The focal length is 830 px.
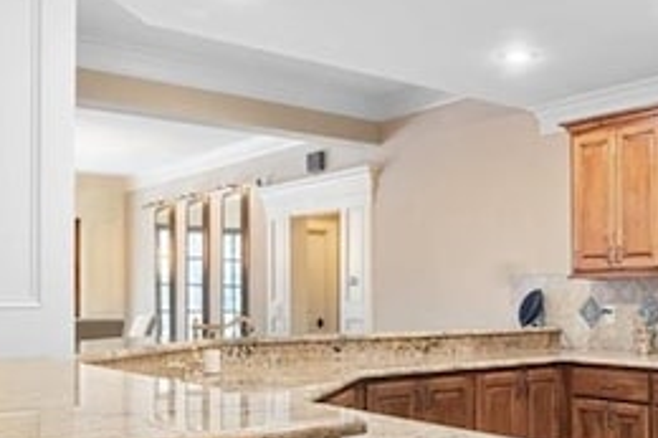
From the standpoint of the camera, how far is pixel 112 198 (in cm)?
1158

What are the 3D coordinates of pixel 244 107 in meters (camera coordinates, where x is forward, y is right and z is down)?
(6.39, -0.57, -0.79)

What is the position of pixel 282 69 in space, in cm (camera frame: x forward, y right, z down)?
(629, -29, -105)

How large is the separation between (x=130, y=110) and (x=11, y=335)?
3.25 metres

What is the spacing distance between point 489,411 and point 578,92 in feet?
7.25

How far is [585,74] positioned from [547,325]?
5.64ft

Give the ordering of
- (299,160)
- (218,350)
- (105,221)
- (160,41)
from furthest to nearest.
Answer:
1. (105,221)
2. (299,160)
3. (160,41)
4. (218,350)

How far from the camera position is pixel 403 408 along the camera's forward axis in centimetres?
422

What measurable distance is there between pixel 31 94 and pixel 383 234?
172 inches

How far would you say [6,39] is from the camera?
2.94m

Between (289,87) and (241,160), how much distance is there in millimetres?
2541

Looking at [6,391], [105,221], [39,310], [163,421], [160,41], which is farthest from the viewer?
[105,221]

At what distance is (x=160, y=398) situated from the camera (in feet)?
5.09

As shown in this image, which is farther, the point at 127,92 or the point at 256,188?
the point at 256,188

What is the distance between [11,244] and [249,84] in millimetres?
3665

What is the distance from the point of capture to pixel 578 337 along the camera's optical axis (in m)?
5.38

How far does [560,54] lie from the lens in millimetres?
4595

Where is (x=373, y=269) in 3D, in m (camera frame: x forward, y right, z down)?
(7.13, 0.40, 0.44)

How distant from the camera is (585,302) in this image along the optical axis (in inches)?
211

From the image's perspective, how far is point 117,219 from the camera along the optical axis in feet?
38.0

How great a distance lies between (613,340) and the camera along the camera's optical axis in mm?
5146

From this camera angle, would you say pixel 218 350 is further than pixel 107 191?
No

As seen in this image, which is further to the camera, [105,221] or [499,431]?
[105,221]
